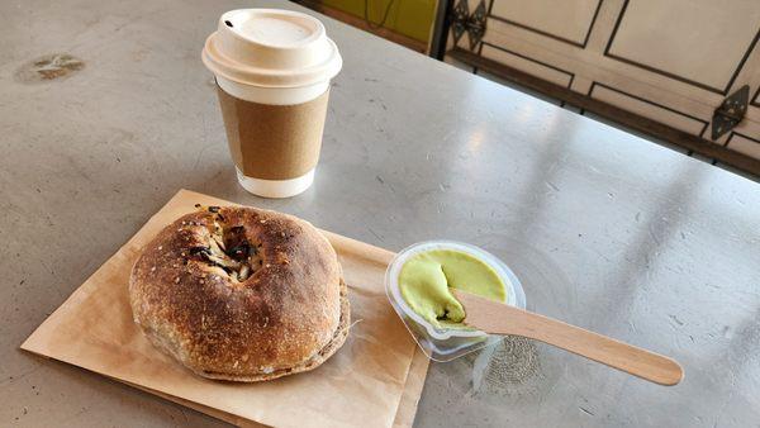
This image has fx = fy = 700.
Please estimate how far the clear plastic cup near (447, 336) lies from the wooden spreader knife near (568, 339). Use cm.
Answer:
about 6.6 cm
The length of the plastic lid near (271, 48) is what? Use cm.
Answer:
about 8.0 cm
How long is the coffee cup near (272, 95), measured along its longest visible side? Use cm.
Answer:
about 11.6 cm
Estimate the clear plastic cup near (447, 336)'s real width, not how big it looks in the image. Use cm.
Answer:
about 7.7 cm
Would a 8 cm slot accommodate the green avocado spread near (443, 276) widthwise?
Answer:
yep
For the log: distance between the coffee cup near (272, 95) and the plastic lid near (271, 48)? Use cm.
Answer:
about 3.2 cm
